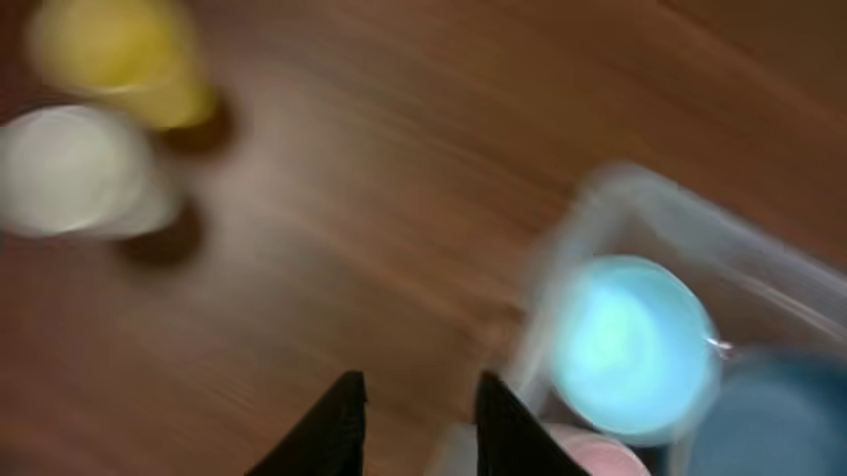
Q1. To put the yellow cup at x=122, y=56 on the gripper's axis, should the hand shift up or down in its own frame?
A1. up

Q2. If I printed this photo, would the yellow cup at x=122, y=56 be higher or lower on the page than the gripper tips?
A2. higher

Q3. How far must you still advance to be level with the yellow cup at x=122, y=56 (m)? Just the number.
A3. 0.24

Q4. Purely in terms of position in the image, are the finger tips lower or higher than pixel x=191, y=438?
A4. higher

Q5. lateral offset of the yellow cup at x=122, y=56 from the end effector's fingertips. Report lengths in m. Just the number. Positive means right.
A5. -0.20

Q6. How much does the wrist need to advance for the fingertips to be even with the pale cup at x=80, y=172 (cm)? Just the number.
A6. 19

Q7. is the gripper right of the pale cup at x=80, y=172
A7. yes

